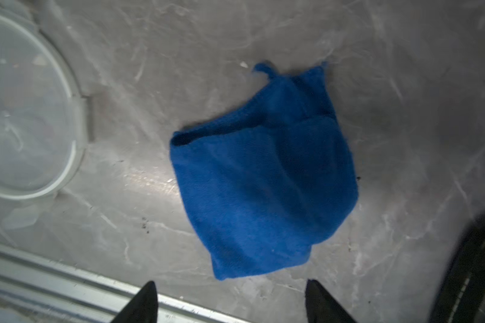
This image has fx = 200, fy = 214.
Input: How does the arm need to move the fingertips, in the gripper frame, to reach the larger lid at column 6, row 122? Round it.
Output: Estimate: 21 centimeters to the left, 4 centimeters up and 13 centimeters forward.
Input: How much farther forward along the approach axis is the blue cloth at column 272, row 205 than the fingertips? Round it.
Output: 7 centimeters in the pointing direction.
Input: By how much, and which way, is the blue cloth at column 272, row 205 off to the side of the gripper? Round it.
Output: My estimate is 3 centimeters to the right.
